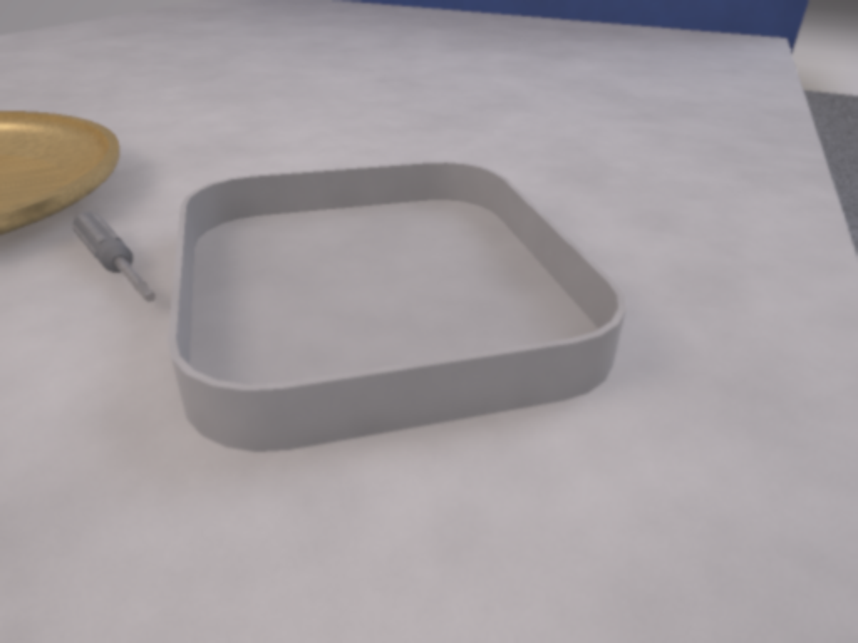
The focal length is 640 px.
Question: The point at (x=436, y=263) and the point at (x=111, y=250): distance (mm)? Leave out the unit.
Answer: 131

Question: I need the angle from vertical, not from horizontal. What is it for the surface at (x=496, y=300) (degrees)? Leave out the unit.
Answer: 90

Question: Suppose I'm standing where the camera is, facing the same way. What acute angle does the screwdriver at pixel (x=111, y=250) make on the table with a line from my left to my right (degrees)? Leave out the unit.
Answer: 51

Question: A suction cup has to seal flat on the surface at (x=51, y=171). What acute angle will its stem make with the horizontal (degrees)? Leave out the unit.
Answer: 89

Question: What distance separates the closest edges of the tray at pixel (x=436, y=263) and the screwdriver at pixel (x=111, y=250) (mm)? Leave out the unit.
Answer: 10

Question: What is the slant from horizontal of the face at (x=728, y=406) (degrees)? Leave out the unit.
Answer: 0

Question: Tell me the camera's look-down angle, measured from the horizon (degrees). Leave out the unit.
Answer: 34

